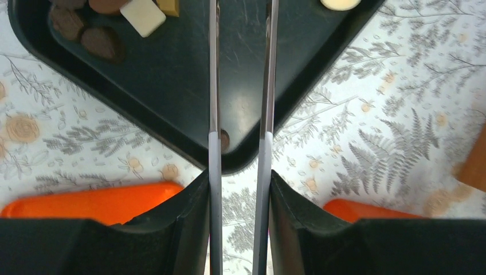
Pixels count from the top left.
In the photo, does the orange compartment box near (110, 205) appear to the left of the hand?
Yes.
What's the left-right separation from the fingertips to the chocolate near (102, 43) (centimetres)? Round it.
Left: 12 centimetres.
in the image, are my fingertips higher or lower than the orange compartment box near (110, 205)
Higher.
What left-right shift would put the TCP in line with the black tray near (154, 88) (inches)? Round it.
Left: 3 inches.
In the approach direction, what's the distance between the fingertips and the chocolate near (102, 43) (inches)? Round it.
5 inches.
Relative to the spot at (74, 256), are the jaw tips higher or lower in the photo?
Higher.
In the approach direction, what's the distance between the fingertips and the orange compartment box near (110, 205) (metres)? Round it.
0.03 metres.
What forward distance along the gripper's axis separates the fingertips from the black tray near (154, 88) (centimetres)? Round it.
11 centimetres.
